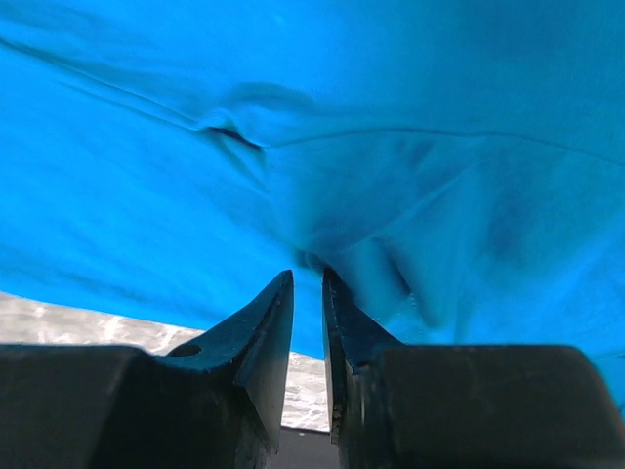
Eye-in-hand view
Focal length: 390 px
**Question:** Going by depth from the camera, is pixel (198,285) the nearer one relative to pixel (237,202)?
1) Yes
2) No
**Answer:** 2

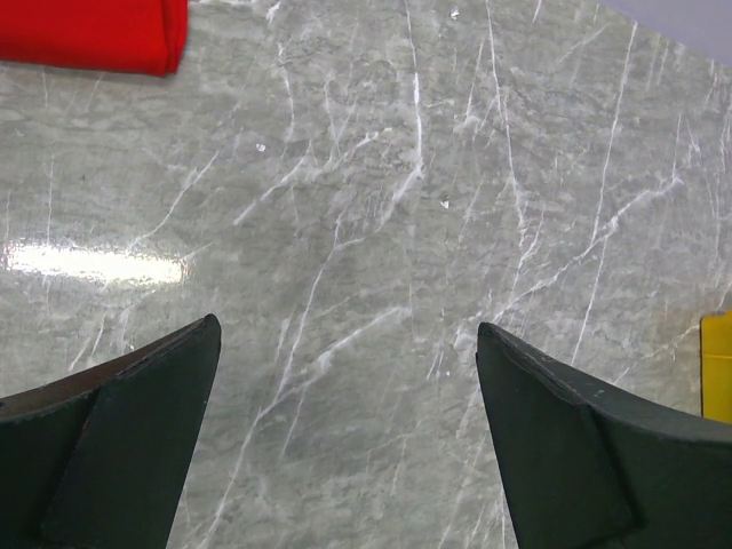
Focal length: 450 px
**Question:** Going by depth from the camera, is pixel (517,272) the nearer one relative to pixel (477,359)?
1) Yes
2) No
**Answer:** 2

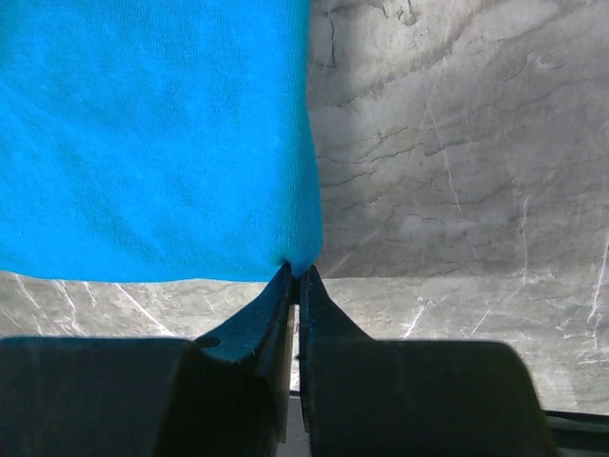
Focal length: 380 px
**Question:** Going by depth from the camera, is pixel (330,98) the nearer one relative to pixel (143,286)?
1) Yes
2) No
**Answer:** 1

